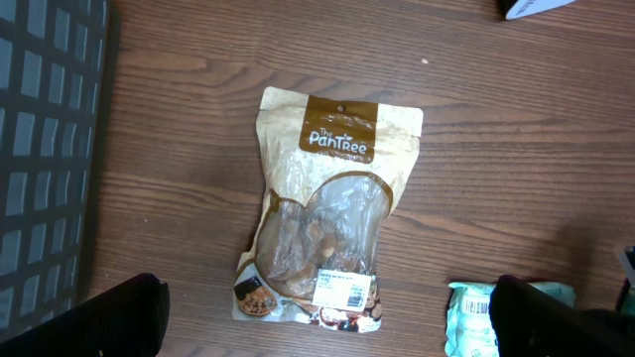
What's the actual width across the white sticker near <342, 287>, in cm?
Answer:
4.9 cm.
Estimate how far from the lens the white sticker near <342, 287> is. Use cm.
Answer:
29.5 cm.
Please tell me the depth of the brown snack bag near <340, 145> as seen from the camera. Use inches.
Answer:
11.7 in.
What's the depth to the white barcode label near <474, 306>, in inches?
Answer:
12.4 in.
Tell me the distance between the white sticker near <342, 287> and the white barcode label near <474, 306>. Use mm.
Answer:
136 mm.
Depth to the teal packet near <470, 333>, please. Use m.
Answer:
0.314 m.
